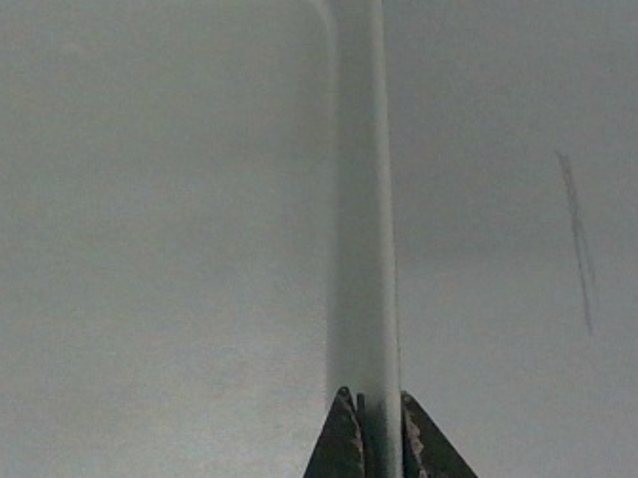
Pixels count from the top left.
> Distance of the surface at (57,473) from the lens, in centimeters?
10.2
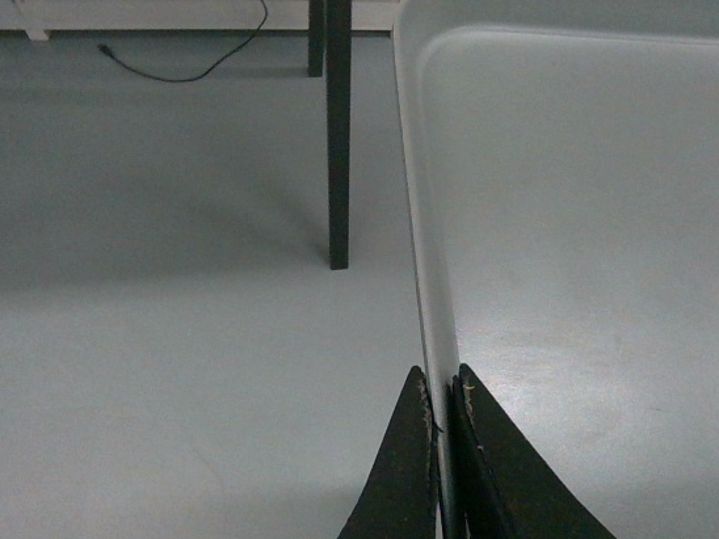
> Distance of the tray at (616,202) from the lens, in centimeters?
12.6
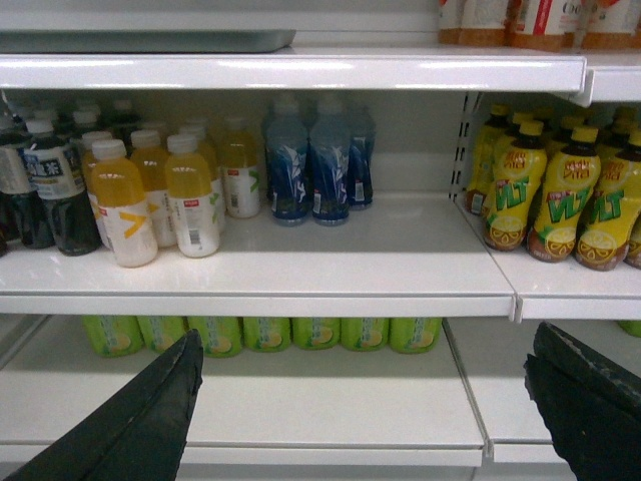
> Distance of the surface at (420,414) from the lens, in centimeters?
69.1
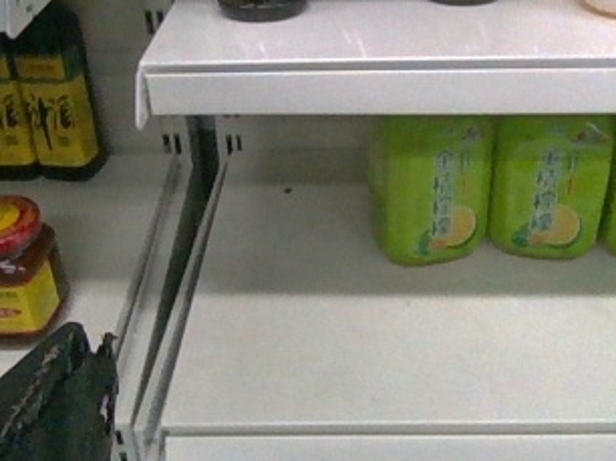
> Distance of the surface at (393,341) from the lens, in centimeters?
67.6
